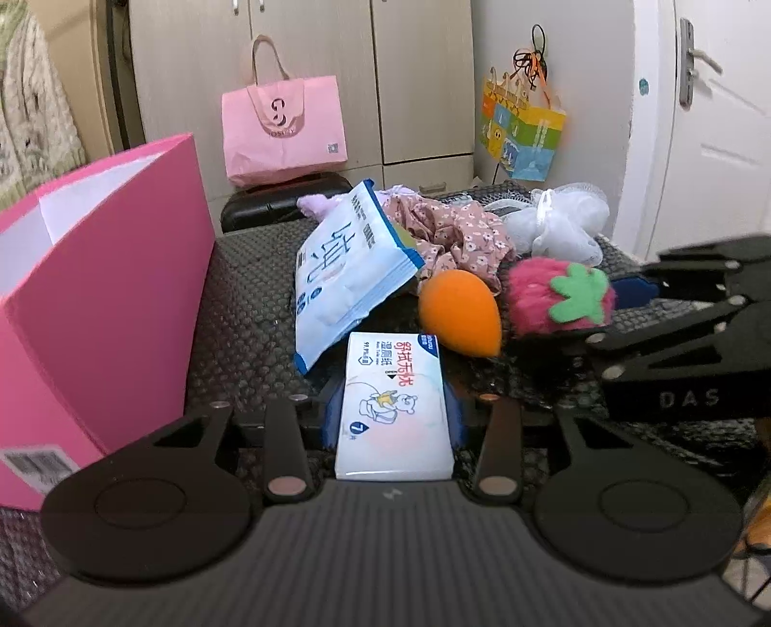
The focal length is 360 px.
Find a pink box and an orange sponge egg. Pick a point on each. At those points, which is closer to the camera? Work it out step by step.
Pink box: at (105, 253), depth ~ 10.6 cm
Orange sponge egg: at (456, 306), depth ~ 17.5 cm
Compare the depths: 10.6 < 17.5
Closer to the camera: pink box
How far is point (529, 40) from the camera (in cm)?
73.7
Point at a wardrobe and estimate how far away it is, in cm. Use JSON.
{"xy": [400, 60], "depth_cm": 92.3}
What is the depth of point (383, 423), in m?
0.124
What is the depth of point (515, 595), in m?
0.034
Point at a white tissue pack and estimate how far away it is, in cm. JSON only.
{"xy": [394, 436], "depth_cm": 11.9}
